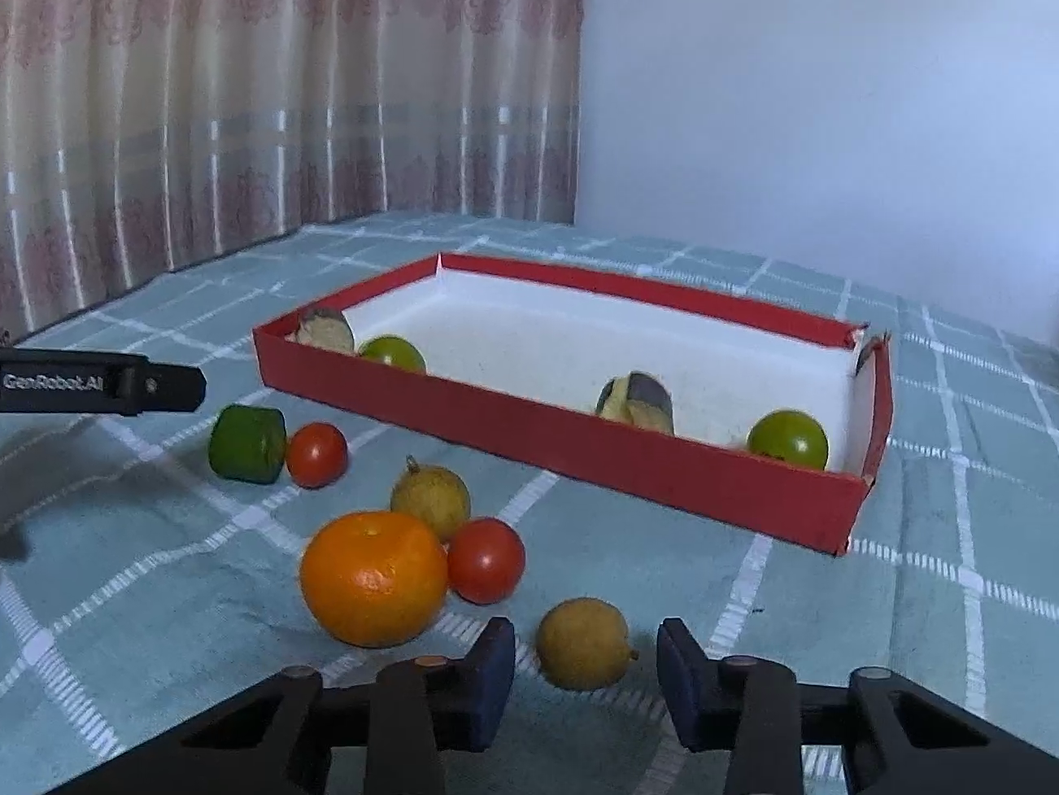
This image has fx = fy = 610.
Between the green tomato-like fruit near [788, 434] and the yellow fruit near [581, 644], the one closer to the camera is the yellow fruit.
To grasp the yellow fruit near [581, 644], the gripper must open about 2.6 cm.
